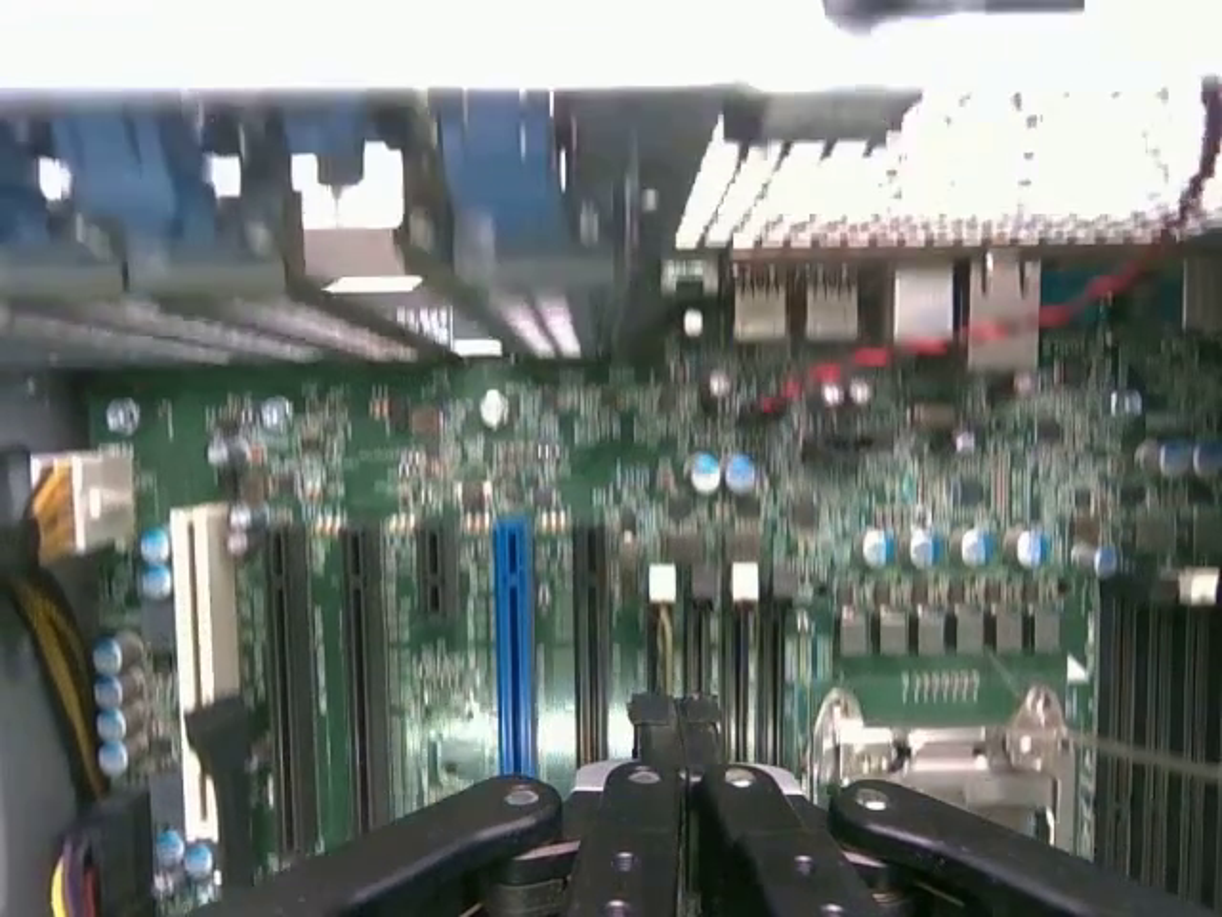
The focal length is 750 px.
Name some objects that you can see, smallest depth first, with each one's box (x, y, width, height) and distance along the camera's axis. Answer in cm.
- cylindrical capacitor: [139, 527, 33, 38]; 19.7 cm
- cylindrical capacitor: [689, 453, 33, 42]; 19.7 cm
- cylindrical capacitor: [724, 453, 34, 44]; 19.7 cm
- cylindrical capacitor: [137, 565, 37, 37]; 19.8 cm
- cylindrical capacitor: [1004, 527, 46, 42]; 19.9 cm
- cylindrical capacitor: [905, 527, 36, 42]; 19.9 cm
- cylindrical capacitor: [957, 527, 38, 40]; 19.9 cm
- cylindrical capacitor: [92, 630, 53, 46]; 19.9 cm
- cylindrical capacitor: [1071, 543, 48, 36]; 20.0 cm
- cylindrical capacitor: [94, 669, 51, 40]; 20.0 cm
- cylindrical capacitor: [95, 705, 50, 36]; 20.0 cm
- cylindrical capacitor: [859, 527, 36, 42]; 20.1 cm
- green computer motherboard: [90, 313, 1132, 560]; 20.1 cm
- black memory slot: [571, 525, 38, 241]; 20.1 cm
- blue memory slot: [493, 518, 44, 258]; 20.2 cm
- cylindrical capacitor: [1191, 441, 31, 37]; 20.2 cm
- black memory slot: [265, 525, 56, 331]; 20.3 cm
- cylindrical capacitor: [1134, 439, 59, 39]; 20.3 cm
- black memory slot: [342, 527, 51, 308]; 20.4 cm

